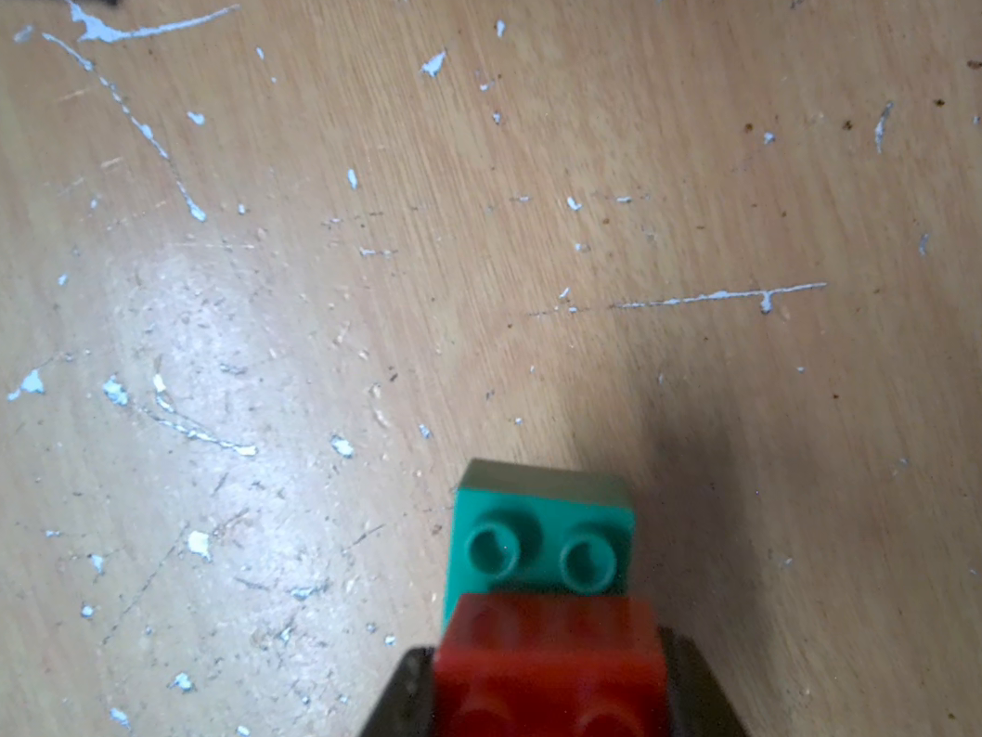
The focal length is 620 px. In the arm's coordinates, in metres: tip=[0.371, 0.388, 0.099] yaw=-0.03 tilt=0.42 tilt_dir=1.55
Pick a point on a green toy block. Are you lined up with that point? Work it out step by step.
Green toy block: pixel (545, 524)
Spot straight below the gripper: (526, 682)
Offset right in the picture ≈ 0.003 m
Offset up in the picture ≈ 0.019 m
Picture right, in the arm's axes = (cos(yaw), sin(yaw)) = (cos(-0.03), sin(-0.03)) = (1.000, -0.030)
Picture up, in the arm's axes = (-sin(yaw), cos(yaw)) = (0.030, 1.000)
Move = offset right × picture right + offset up × picture up = 0.003 × (1.000, -0.030) + 0.019 × (0.030, 1.000) = (0.004, 0.019) m
Target = tip + move = (0.371, 0.388) + (0.004, 0.019) = (0.375, 0.407) m
Length of the move = √(0.004² + 0.019²) = 0.019 m
Lined up (within 0.02 m)? 0.019 < 0.02, so yes
